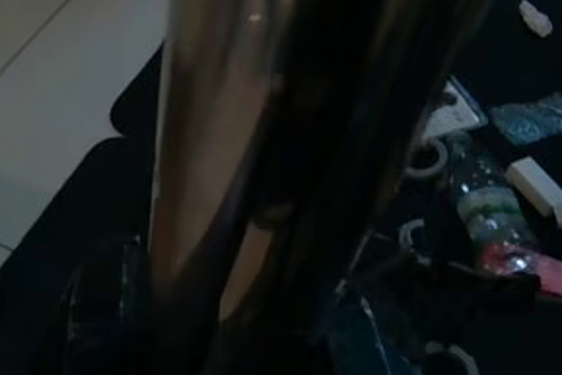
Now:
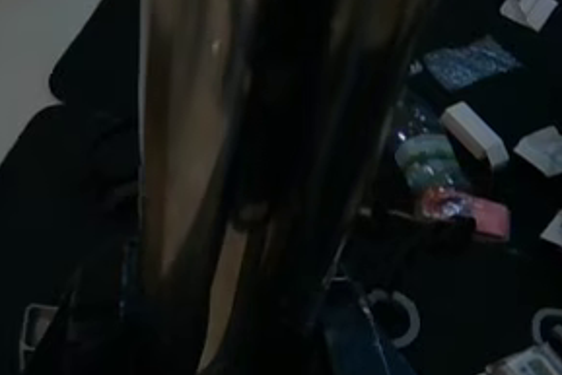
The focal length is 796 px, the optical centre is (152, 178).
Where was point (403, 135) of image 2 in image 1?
[466, 187]
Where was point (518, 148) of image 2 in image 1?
out of view
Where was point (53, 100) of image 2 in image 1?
[113, 132]
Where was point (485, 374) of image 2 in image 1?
out of view
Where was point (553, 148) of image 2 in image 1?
out of view
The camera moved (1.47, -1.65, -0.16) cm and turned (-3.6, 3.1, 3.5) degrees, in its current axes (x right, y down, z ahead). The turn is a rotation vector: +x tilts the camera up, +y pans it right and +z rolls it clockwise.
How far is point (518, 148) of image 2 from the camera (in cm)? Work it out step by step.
In image 1: out of view, so can't triangulate
Estimated depth: about 90.5 cm
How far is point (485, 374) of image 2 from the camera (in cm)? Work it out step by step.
In image 1: out of view, so can't triangulate
Estimated depth: about 76.6 cm
